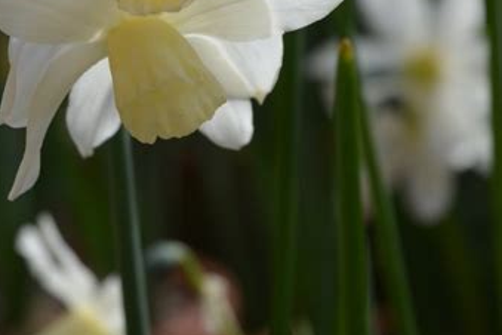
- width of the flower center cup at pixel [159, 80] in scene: 0.016m
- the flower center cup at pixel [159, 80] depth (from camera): 0.254m
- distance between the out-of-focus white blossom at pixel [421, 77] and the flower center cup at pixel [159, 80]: 0.248m
